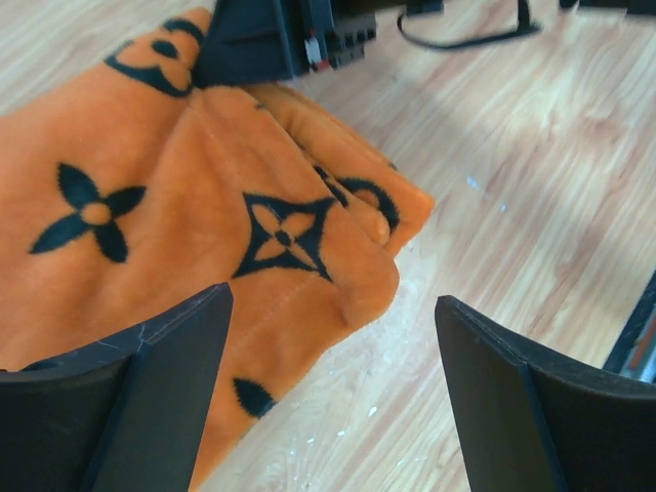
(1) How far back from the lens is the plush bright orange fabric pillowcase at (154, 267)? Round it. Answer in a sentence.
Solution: The distance between the lens and the plush bright orange fabric pillowcase at (154, 267) is 0.20 m.
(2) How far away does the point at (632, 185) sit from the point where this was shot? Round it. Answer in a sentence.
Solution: Relative to the camera, the point at (632, 185) sits at a depth of 0.36 m.
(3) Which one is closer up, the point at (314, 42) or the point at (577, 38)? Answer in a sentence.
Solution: Comparing the point at (314, 42) and the point at (577, 38), the smaller distance from the camera belongs to the point at (314, 42).
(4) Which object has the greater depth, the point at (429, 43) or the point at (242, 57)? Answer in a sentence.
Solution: Ranking the point at (429, 43) and the point at (242, 57) by depth, the farther comes out as the point at (429, 43).
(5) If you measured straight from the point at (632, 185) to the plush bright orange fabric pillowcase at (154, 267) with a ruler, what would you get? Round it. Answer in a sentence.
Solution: The actual distance between the point at (632, 185) and the plush bright orange fabric pillowcase at (154, 267) is close to 0.40 m.
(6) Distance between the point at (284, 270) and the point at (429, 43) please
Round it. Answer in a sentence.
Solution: Measured in 3D, the distance from the point at (284, 270) to the point at (429, 43) is 0.24 m.
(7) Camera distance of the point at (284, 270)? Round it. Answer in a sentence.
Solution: By my estimate, the point at (284, 270) is 0.21 m from the camera.
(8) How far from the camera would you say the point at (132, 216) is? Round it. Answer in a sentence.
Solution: The point at (132, 216) has a depth from the camera of 0.20 m.
